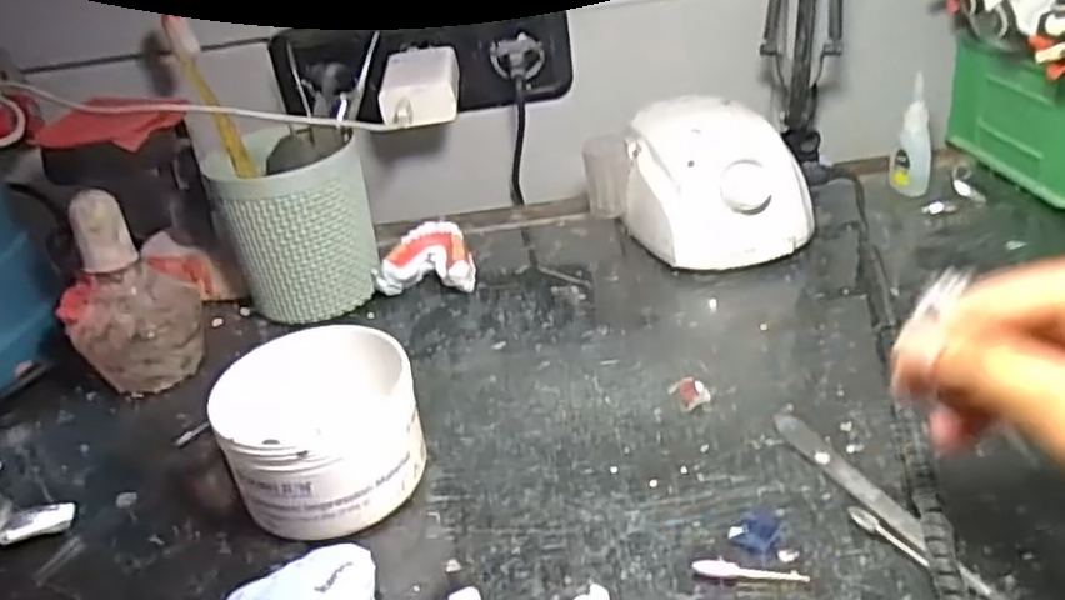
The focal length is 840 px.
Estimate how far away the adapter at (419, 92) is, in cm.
60.9
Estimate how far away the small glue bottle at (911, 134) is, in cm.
60.0
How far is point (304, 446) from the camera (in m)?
0.369
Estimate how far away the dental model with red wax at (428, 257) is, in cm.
58.0
